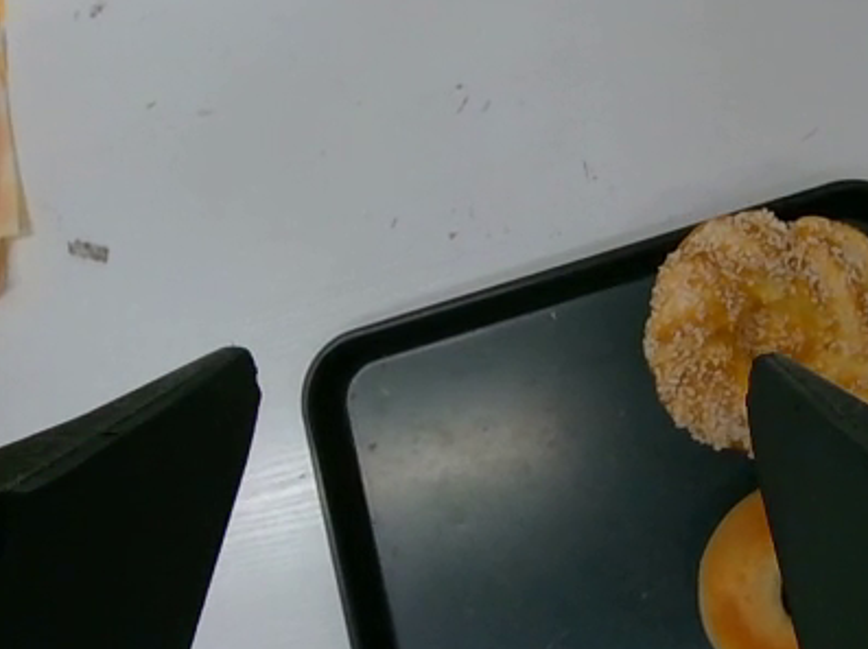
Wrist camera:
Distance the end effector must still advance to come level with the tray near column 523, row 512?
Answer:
Approx. 11.1 centimeters.
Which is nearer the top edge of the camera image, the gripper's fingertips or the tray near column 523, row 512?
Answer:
The gripper's fingertips.
